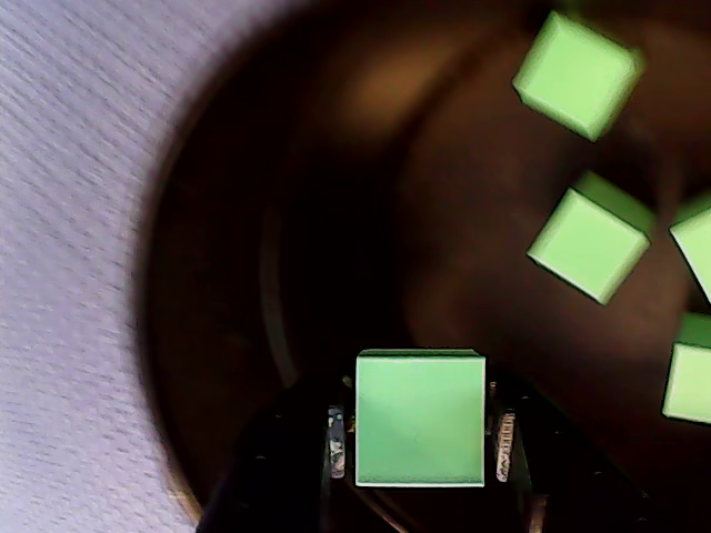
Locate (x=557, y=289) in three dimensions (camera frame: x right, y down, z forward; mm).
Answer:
(48, 8, 182)

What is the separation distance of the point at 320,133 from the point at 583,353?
105 millimetres

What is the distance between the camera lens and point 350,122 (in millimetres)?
169

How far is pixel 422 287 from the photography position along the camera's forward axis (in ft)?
0.649

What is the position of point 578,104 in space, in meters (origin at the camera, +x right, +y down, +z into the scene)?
(0.041, -0.037, 0.133)

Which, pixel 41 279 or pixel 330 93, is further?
pixel 41 279

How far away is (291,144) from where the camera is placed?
16.9 centimetres

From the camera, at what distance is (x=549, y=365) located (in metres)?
0.190

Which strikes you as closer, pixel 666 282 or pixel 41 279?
pixel 666 282

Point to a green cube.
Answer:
(419,416)

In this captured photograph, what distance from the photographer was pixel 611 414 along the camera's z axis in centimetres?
18.6

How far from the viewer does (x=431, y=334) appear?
0.660 ft

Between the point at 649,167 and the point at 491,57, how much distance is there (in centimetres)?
5.5

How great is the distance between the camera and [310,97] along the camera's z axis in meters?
0.161

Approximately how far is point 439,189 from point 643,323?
76 mm

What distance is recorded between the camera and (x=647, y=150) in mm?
159

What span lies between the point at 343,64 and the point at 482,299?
0.279ft
